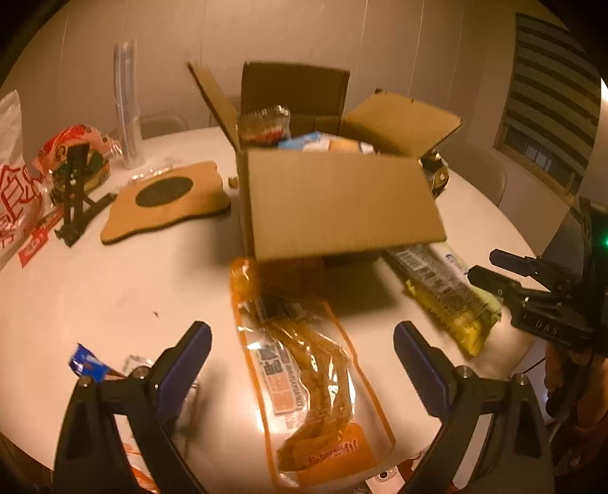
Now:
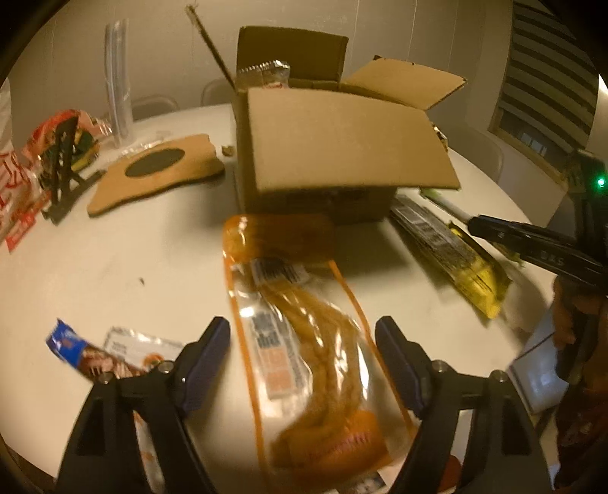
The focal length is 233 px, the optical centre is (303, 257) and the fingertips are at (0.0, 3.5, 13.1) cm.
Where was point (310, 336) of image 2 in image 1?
[307, 363]
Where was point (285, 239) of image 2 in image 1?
[283, 277]
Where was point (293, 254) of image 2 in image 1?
[291, 292]
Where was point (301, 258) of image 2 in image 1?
[298, 296]
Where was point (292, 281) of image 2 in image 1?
[291, 318]
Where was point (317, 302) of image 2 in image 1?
[313, 334]
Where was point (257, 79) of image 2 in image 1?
[258, 123]
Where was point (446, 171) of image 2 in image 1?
[433, 226]
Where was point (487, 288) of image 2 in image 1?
[471, 326]
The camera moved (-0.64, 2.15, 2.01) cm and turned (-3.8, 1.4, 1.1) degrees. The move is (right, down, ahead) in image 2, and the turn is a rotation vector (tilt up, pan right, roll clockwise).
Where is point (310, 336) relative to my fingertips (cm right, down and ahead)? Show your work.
Same point in image 1: (307, 363)
Lens distortion: too large to triangulate
Estimated depth ~ 12.5 cm
Right of the camera ~ 0.3 cm
Down from the camera ~ 4.4 cm
Offset = (right, down, depth) - fingertips = (0.3, 4.4, 12.5) - (0.0, 3.5, 13.1) = (0.3, 0.9, -0.6) cm
If I closed now, would that point be between the fingertips? yes
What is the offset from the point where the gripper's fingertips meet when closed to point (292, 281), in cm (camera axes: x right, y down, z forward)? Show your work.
Same point in image 1: (291, 318)
Lens distortion: too large to triangulate
Estimated depth ~ 14.8 cm
Right of the camera = (x - centre x) * depth / focal length = (292 - 303) * 14.8 / 233 = -0.7 cm
Down from the camera = (y - centre y) * depth / focal length = (281 - 257) * 14.8 / 233 = 1.5 cm
Offset = (right, down, depth) - fingertips = (-0.7, 1.5, 14.8) - (0.0, 3.5, 13.1) = (-0.7, -2.0, 1.7) cm
If I closed now, would that point be between the fingertips? no
